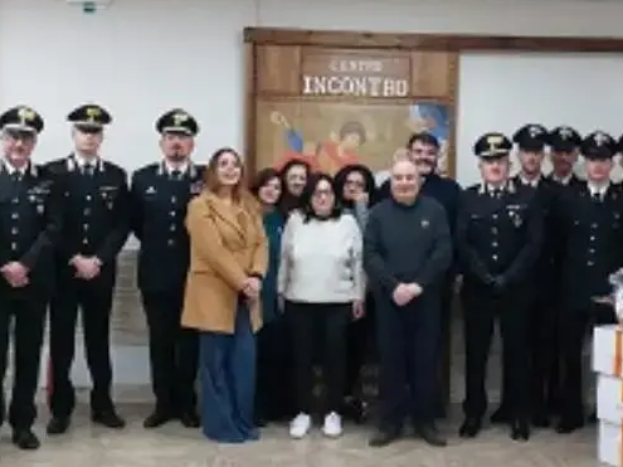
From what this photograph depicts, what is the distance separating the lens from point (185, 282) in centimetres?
557

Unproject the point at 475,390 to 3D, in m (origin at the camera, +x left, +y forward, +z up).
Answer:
(-0.90, 5.56, -0.87)

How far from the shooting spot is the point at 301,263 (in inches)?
211

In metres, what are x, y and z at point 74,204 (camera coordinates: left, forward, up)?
(1.26, 5.43, 0.16)

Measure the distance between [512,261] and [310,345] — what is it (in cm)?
118

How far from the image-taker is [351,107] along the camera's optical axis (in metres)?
6.57

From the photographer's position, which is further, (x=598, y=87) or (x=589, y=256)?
(x=598, y=87)

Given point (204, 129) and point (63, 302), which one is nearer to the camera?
point (63, 302)

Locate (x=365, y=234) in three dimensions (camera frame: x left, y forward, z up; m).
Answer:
(-0.29, 5.33, -0.01)

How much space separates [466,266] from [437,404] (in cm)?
80

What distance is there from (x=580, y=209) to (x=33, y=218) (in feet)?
9.49

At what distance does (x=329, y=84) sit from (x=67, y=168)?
1.89 m

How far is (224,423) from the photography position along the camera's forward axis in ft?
17.5

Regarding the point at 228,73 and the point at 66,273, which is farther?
the point at 228,73

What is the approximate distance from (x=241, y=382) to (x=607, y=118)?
3.16 meters

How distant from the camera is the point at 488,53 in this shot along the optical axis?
6655 mm

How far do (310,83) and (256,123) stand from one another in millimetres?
442

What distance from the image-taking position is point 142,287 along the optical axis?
560cm

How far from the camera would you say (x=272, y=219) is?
5572mm

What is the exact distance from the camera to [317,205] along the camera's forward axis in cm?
540

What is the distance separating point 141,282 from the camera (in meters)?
5.61
